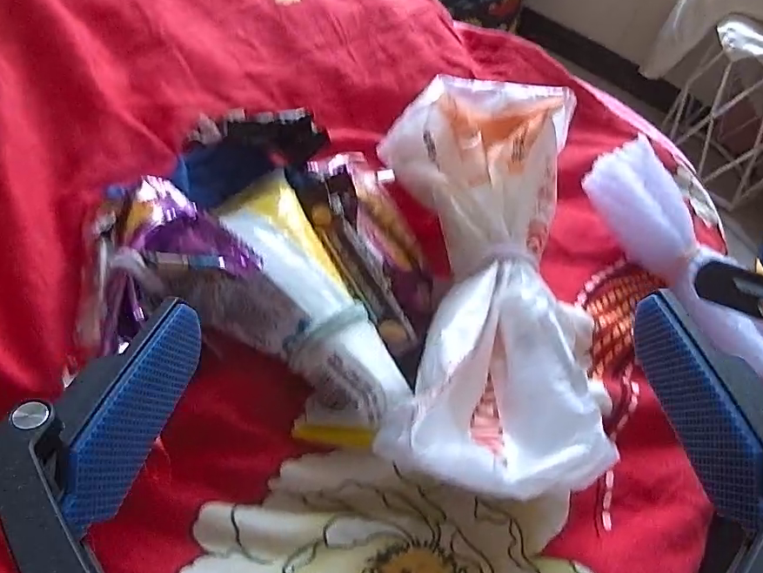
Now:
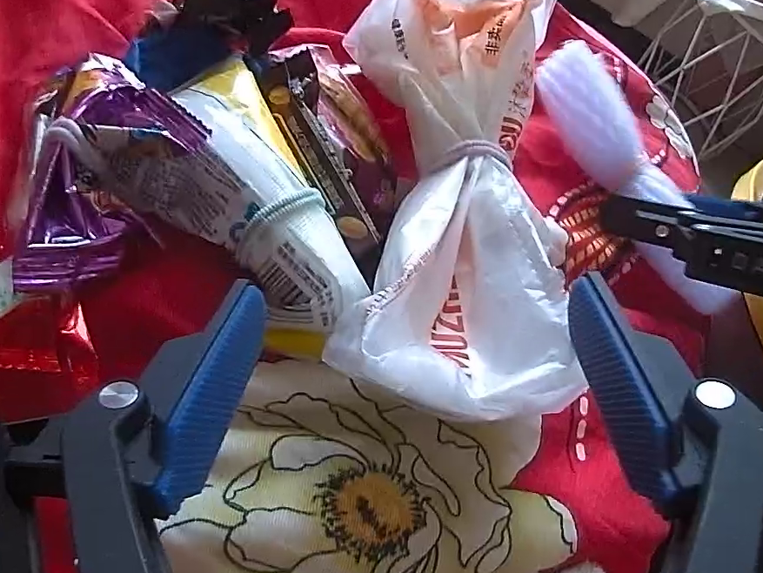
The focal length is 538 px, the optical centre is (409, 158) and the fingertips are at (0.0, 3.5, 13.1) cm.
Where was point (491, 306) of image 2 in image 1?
[522, 398]
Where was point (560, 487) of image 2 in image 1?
[587, 553]
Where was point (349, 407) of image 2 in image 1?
[394, 491]
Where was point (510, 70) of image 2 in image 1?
[534, 176]
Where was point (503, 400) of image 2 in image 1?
[536, 480]
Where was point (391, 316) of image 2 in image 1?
[435, 412]
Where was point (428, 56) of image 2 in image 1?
[458, 167]
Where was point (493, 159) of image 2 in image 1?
[521, 263]
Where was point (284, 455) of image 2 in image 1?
[336, 535]
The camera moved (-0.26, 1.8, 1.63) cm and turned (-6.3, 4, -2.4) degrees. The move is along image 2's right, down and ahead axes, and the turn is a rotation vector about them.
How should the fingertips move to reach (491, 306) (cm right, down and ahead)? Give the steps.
Match in image 1: (522, 398)
Lens distortion: too large to triangulate
Estimated depth ≈ 13.9 cm
Right of the camera = (x − centre x) × depth / focal length = (491 − 409) × 13.9 / 538 = 2.1 cm
Down from the camera = (y − centre y) × depth / focal length = (306 − 158) × 13.9 / 538 = 3.8 cm
Offset = (right, down, depth) − fingertips = (2.1, 3.8, 13.9) − (0.0, 3.5, 13.1) = (2.1, 0.3, 0.8) cm
Is that point where the fingertips would close? maybe
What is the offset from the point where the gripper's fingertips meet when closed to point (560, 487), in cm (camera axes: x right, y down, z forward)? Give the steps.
Match in image 1: (587, 553)
Lens distortion: too large to triangulate
Estimated depth ≈ 14.5 cm
Right of the camera ≈ 4.9 cm
Down from the camera ≈ 10.6 cm
Offset = (right, down, depth) − fingertips = (4.9, 10.6, 14.5) − (0.0, 3.5, 13.1) = (4.9, 7.1, 1.4) cm
Is that point where the fingertips would close? no
